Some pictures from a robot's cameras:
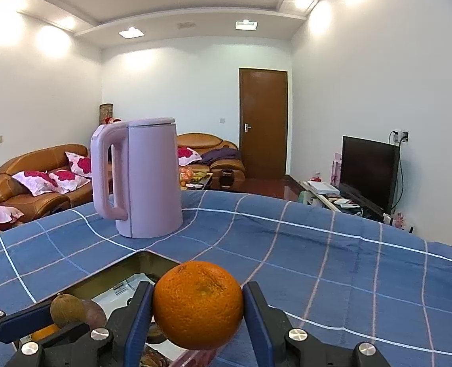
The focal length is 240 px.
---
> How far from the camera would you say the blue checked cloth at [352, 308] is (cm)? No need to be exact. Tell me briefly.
About 24 cm from the camera.
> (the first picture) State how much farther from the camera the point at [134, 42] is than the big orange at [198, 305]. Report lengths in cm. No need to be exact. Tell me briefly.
379 cm behind.
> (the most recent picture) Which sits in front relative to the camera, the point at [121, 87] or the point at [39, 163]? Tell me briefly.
That's the point at [39, 163].
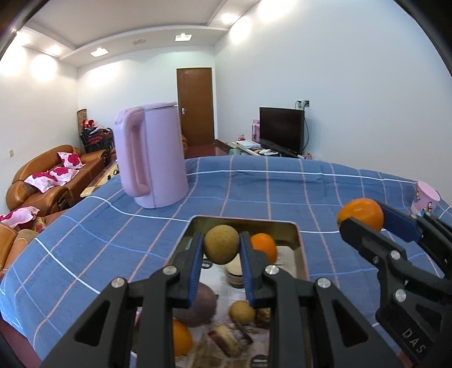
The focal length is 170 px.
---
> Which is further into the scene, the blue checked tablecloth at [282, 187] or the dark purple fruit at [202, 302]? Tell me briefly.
The blue checked tablecloth is deeper.
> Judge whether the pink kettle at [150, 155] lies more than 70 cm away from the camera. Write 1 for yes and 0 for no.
0
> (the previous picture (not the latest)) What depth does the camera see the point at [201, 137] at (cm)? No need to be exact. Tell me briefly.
397 cm from the camera.
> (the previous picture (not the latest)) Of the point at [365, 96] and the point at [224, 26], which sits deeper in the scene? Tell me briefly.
The point at [224, 26] is deeper.
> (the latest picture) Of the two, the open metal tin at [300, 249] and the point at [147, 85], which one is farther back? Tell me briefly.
The point at [147, 85] is the farther one.
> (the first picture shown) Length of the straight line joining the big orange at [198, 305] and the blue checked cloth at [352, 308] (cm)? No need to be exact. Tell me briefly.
I'd say 24 cm.
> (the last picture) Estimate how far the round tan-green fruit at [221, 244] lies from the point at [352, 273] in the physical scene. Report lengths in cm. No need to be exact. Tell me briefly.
21 cm or so.
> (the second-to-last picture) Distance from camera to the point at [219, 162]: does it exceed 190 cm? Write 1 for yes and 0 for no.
1
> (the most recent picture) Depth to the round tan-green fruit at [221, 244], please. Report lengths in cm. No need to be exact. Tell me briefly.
Roughly 10 cm from the viewpoint.
